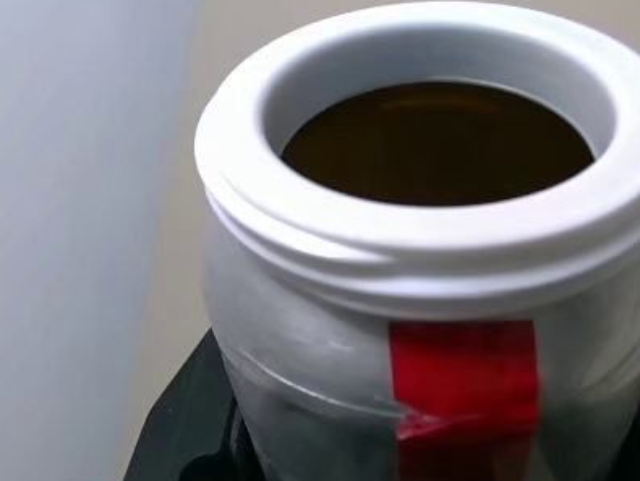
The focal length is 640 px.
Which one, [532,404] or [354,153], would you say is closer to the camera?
[532,404]

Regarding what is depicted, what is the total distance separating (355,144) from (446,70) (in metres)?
0.016

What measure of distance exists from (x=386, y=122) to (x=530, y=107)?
0.020 metres

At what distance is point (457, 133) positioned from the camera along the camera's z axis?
90 millimetres

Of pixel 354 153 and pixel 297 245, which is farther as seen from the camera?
pixel 354 153

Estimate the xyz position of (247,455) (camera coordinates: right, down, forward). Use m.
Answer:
(-0.009, 0.028, 0.083)

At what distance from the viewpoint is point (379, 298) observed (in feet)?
0.192

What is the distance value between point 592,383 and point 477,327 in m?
0.015

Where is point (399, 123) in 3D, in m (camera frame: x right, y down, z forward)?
(0.011, -0.016, 0.090)

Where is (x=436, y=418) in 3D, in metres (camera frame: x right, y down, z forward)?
(0.012, 0.018, 0.062)

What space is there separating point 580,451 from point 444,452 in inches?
0.71

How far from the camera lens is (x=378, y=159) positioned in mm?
93

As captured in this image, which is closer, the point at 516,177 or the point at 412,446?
the point at 412,446

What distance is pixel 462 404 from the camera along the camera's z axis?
2.40 inches

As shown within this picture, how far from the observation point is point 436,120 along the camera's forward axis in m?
0.090

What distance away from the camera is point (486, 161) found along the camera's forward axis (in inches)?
3.58

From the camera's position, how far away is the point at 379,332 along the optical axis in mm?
62

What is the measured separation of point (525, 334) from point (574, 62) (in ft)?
0.114

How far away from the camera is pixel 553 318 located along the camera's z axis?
0.201ft

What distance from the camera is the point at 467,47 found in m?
0.083

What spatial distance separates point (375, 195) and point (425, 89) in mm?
17
